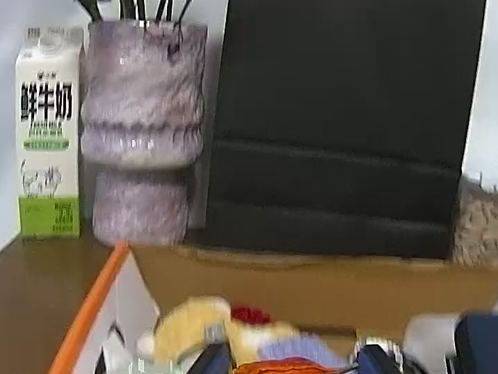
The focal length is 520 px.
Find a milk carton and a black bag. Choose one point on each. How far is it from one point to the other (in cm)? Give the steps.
Milk carton: pixel (46, 76), depth ≈ 49.6 cm
Black bag: pixel (348, 72), depth ≈ 49.6 cm
Difference across the image ≈ 31.9 cm
Depth difference = 49.6 - 49.6 = 0.0 cm
Straight-line distance = √(difference across the image² + depth difference²) = √(31.9² + 0.0²) = 31.9 cm
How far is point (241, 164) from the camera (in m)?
0.52
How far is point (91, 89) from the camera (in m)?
0.49
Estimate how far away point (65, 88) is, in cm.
50.7
